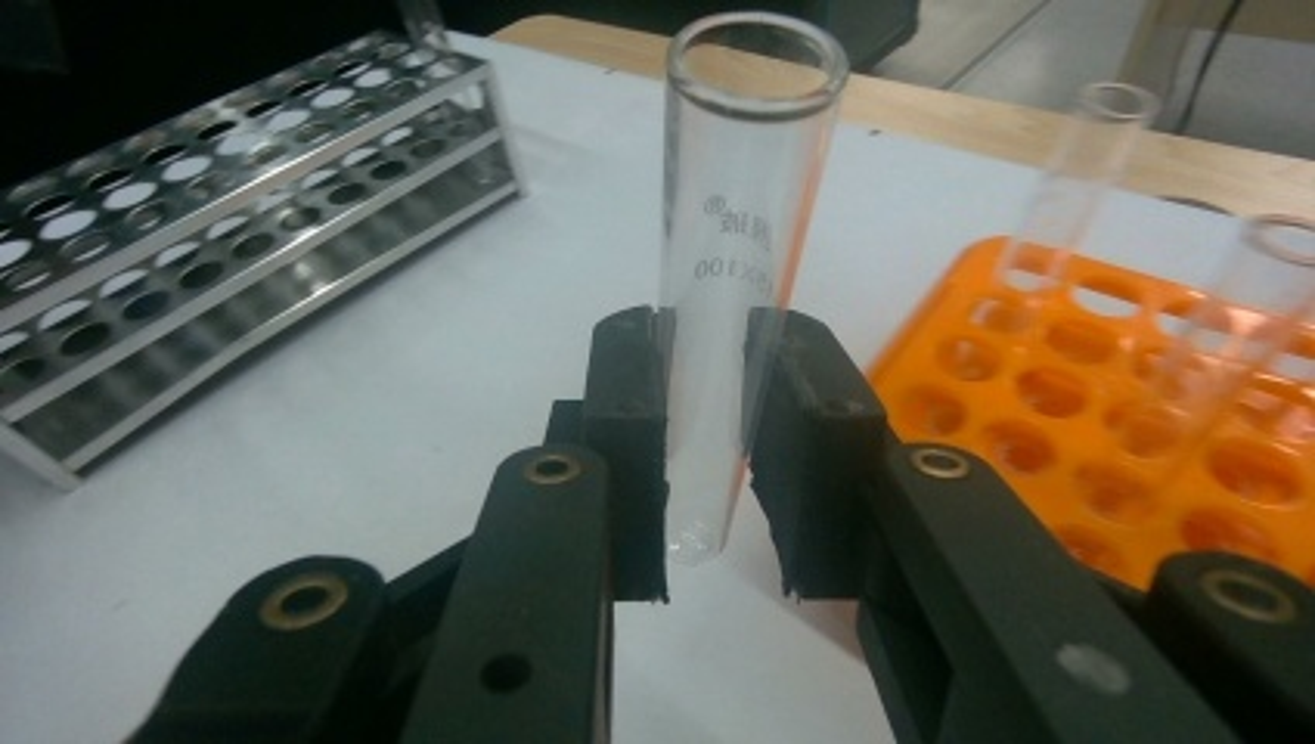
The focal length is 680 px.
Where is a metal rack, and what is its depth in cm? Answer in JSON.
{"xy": [144, 249], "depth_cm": 24.4}
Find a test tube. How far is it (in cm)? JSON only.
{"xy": [755, 66], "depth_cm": 7.1}
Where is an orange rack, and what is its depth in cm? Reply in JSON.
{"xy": [1006, 376], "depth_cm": 18.2}
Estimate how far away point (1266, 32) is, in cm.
106.5
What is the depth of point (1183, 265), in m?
0.269
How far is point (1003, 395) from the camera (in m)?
0.178
